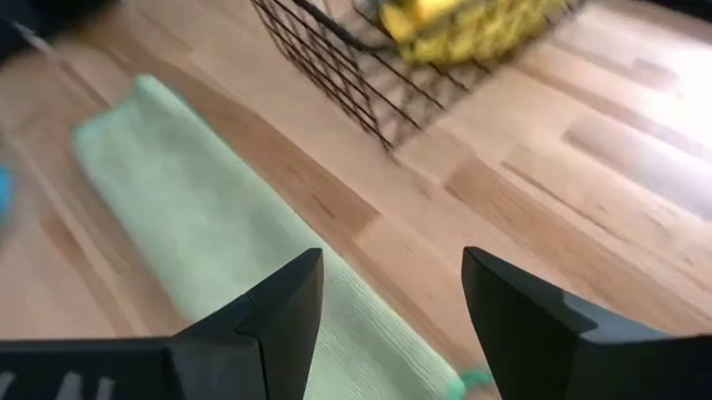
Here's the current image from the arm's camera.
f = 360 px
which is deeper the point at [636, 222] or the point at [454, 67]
Farther: the point at [454, 67]

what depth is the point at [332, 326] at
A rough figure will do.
23 cm or so.

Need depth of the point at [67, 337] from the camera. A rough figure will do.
25 cm.

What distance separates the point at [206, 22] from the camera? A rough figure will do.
Somewhere near 40 cm.

